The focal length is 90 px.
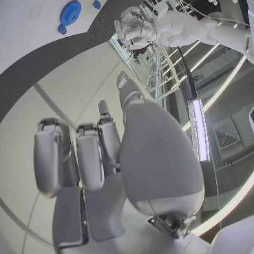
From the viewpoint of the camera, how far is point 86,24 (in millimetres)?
229

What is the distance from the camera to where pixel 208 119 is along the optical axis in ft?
6.403

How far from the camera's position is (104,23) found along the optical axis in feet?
1.046

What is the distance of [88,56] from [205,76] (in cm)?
383.7

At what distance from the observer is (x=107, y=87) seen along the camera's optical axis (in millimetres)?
1157

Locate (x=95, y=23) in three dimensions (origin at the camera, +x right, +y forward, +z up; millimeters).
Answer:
(-132, 263, 325)

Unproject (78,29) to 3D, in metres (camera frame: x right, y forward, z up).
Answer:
(-0.168, 0.220, 0.256)

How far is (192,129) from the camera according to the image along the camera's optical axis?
549mm

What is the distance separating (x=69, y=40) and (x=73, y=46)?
0.186ft

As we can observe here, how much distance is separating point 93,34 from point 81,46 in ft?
0.260

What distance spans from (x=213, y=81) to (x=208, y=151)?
335.8cm

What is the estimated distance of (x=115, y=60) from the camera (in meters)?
1.217

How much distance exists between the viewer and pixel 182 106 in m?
2.602

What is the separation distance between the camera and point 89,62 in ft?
3.094

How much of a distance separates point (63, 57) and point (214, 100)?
7.172 feet

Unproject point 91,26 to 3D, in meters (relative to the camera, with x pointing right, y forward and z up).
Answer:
(-0.147, 0.263, 0.310)

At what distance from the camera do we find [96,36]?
37.8 centimetres

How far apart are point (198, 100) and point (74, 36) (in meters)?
0.779
